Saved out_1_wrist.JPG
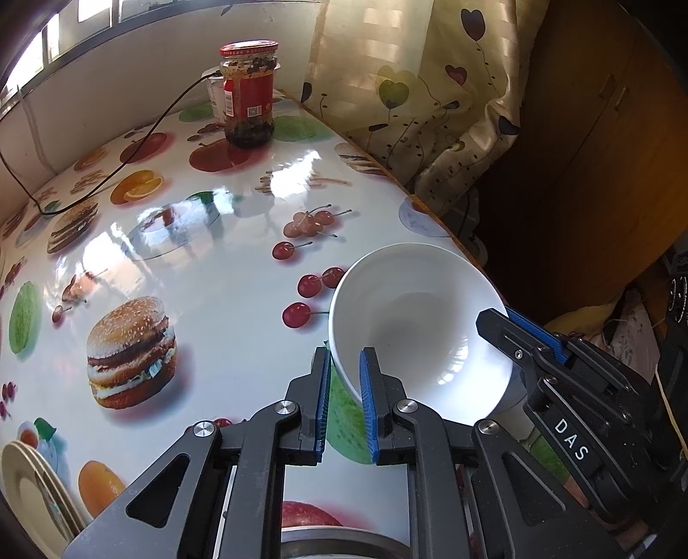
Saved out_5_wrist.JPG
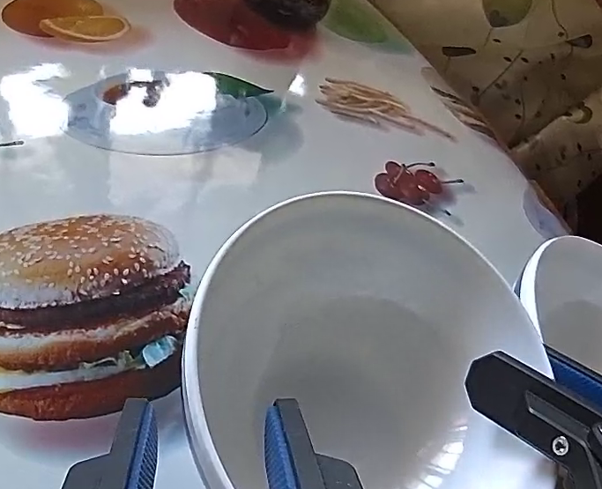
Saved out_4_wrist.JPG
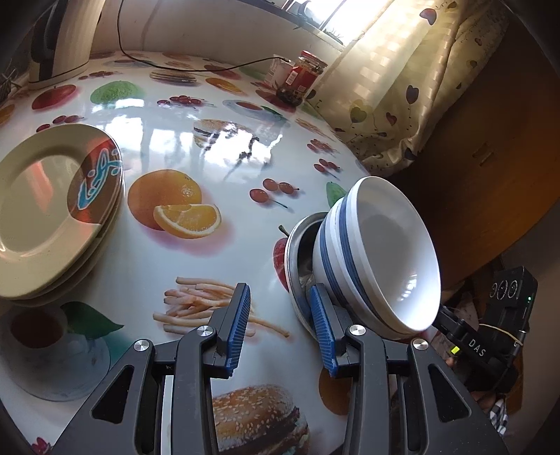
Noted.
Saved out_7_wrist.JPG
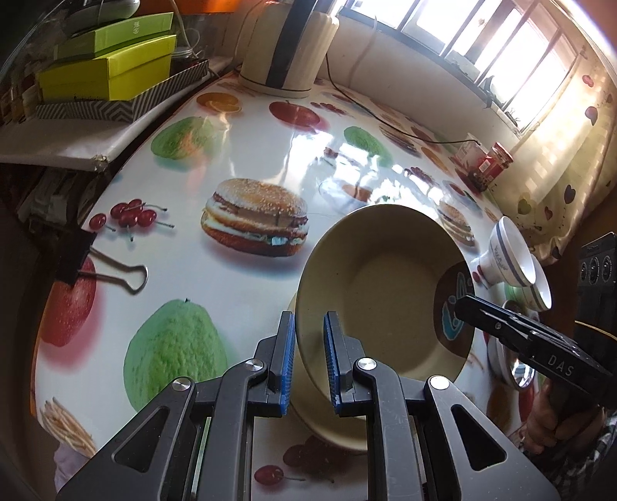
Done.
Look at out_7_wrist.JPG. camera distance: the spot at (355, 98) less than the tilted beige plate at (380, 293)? No
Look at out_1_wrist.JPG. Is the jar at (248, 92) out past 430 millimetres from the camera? No
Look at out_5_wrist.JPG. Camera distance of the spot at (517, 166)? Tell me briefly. The camera is 364 millimetres from the spot at (517, 166).
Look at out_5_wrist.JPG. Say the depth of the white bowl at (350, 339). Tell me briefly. I'd estimate 160 millimetres.
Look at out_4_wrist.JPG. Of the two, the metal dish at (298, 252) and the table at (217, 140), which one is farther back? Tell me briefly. The more distant is the table.
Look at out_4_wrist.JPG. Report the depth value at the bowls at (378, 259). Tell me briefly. That's 160 millimetres.
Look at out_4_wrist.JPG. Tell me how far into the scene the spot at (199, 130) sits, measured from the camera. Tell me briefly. Depth: 224 millimetres.
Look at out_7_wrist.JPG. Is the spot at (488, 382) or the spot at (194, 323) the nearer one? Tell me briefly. The spot at (194, 323) is in front.
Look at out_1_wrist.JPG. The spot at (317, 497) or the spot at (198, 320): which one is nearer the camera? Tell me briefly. Closer: the spot at (317, 497)
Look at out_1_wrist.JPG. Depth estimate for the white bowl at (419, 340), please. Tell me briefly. It's roughly 162 millimetres from the lens.
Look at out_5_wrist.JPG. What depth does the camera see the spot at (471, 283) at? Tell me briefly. Around 163 millimetres.
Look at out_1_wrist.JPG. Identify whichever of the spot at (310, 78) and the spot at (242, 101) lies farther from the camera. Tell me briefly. The spot at (310, 78).
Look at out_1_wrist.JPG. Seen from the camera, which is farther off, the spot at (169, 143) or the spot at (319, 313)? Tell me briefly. That's the spot at (169, 143).
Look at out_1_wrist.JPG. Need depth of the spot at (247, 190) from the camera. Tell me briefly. The camera is 243 millimetres from the spot at (247, 190).
